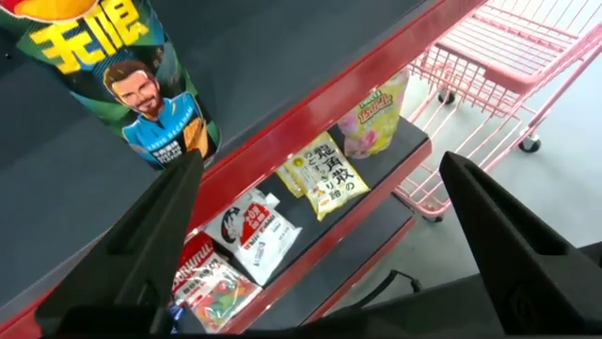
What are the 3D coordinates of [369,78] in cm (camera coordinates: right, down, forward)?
(7.1, -10.1, 32.0)

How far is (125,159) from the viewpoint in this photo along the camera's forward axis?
0.28 meters

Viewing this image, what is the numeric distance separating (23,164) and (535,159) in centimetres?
148.0

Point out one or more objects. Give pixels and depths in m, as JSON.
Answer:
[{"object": "green-and-black chip can", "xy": [123, 80], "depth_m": 0.172}]

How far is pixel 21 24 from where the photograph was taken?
137 millimetres

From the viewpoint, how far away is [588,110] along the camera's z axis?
1.26 meters

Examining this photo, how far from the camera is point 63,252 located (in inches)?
9.38

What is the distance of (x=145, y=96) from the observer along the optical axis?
0.606 feet

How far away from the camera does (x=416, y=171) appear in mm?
1180

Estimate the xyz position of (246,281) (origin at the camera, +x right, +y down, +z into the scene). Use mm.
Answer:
(-105, 206, 608)

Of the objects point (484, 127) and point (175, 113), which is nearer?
point (175, 113)

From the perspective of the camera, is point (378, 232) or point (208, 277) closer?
point (208, 277)

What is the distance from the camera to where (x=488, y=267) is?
0.10 metres

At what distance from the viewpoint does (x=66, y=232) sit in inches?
9.75

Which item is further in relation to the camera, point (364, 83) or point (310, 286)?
point (310, 286)

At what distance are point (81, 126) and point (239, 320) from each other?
1.464ft

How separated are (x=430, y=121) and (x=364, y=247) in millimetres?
618

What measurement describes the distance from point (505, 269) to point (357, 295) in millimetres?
1044
